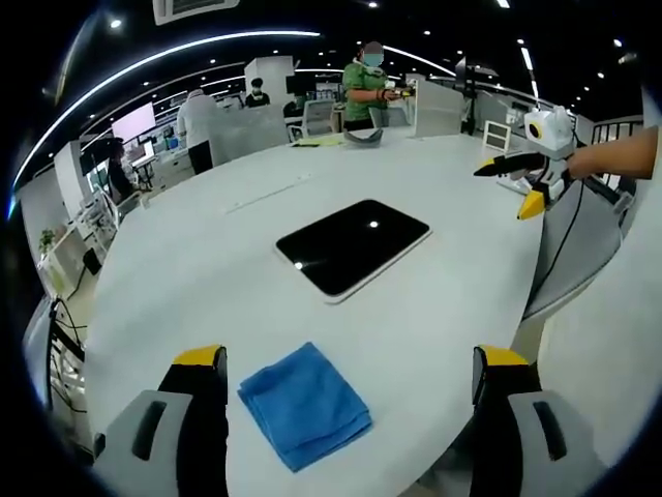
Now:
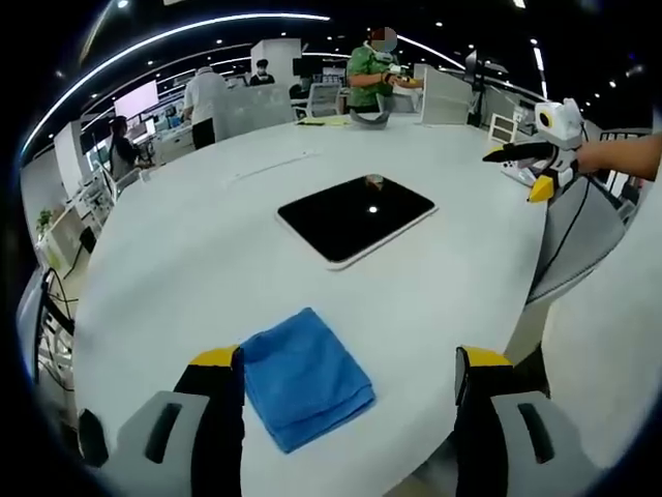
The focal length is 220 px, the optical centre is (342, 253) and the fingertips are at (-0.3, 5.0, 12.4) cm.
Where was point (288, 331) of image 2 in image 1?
[291, 365]
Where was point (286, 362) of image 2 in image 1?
[290, 393]
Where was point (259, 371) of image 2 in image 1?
[266, 400]
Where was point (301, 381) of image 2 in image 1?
[304, 409]
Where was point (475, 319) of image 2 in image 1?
[468, 338]
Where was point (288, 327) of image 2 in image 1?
[290, 361]
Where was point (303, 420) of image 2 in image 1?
[308, 444]
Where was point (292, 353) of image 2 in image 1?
[295, 384]
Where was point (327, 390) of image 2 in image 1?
[328, 417]
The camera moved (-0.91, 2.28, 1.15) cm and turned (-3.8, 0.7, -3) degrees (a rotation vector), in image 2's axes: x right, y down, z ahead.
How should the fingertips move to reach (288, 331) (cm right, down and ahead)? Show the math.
Same point in image 1: (291, 365)
Lens distortion: too large to triangulate
Depth by eye ≈ 18.1 cm
Right of the camera ≈ -4.8 cm
Down from the camera ≈ 6.9 cm
Offset = (right, down, depth) - fingertips = (-4.8, 6.9, 18.1) - (-0.3, 5.0, 12.4) = (-4.5, 1.9, 5.7) cm
Would the fingertips close on that exact spot? no
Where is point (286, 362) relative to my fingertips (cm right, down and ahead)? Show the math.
Same point in image 1: (290, 393)
Lens distortion: too large to triangulate
Depth by eye ≈ 16.6 cm
Right of the camera ≈ -4.8 cm
Down from the camera ≈ 9.3 cm
Offset = (right, down, depth) - fingertips = (-4.8, 9.3, 16.6) - (-0.3, 5.0, 12.4) = (-4.5, 4.3, 4.2) cm
Would the fingertips close on that exact spot? no
